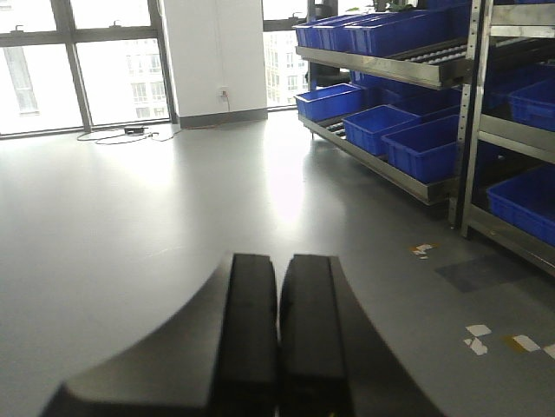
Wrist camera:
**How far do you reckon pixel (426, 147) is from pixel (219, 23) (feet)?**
around 8.6 feet

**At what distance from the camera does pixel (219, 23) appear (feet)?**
around 13.4 feet

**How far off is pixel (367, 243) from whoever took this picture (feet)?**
around 6.6 feet

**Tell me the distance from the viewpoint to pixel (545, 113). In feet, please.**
around 4.4 feet

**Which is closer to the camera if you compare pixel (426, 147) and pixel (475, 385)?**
pixel (475, 385)

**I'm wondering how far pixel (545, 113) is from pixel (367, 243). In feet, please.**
around 3.0 feet

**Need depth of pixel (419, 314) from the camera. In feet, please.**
around 5.1 feet

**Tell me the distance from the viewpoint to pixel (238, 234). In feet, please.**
around 7.2 feet

